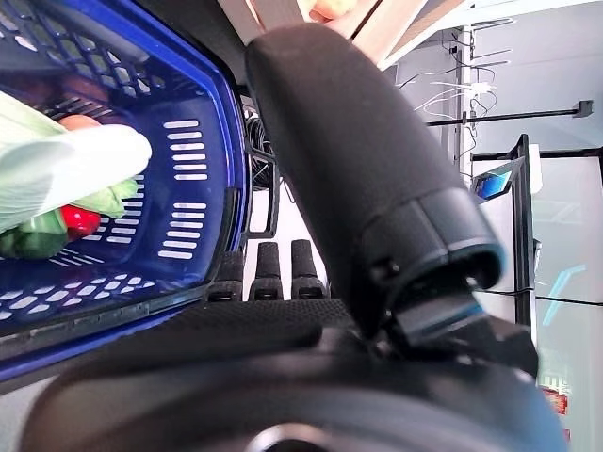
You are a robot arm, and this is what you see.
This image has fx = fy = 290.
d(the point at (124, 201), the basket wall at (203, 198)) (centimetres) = 12.1
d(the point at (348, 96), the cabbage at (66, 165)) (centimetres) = 36.0
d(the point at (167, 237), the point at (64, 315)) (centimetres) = 17.2
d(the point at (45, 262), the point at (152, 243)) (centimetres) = 12.3
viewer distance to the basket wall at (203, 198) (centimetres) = 40.0
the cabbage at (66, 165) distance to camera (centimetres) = 30.9
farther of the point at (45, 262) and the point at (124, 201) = point at (124, 201)
